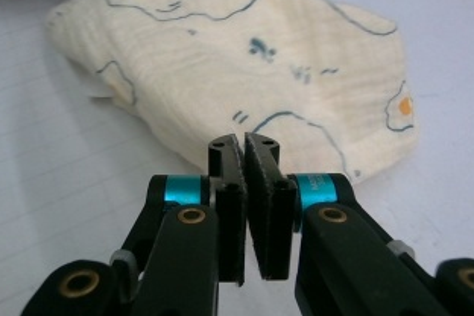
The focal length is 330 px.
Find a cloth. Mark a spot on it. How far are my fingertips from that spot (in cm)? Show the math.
Where the fingertips would meet: pixel (232, 169), depth ≈ 11.2 cm
Cloth: pixel (268, 47), depth ≈ 21.0 cm
Forward = object depth − fingertip depth = 21.0 − 11.2 = 9.8 cm
Right of the fingertips ≈ 3.1 cm
Down from the fingertips ≈ -7.2 cm
Total distance = √(forward² + right² + down²) = √(9.8² + 3.1² + (-7.2)²) = 12.5 cm
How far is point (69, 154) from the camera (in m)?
0.20
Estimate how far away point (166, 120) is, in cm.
18.7
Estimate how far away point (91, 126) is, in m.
0.21
